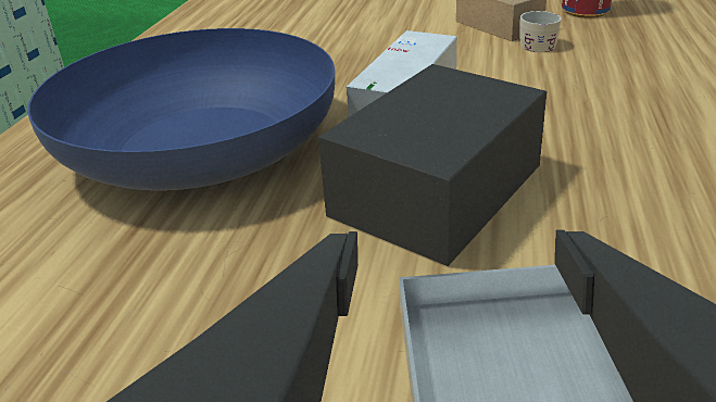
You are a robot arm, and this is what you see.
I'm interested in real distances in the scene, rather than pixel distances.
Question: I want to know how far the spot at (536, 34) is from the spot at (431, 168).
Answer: 0.322 meters

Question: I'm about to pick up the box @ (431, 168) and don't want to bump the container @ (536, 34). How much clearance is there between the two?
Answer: 0.190 meters

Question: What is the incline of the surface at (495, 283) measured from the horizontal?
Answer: 90°

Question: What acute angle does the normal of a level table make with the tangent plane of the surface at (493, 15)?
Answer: 0°

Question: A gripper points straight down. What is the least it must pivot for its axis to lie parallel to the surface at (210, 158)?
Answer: 7°

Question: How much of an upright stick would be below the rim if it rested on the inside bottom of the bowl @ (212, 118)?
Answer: 0.052 meters

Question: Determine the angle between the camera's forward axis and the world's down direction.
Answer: 55°

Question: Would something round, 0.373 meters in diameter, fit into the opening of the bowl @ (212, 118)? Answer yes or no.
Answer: No

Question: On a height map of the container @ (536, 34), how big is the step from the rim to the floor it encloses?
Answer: 0.024 meters

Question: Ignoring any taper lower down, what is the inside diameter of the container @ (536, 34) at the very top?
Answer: 0.036 meters

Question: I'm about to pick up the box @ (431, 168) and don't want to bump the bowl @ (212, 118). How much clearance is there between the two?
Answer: 0.034 meters

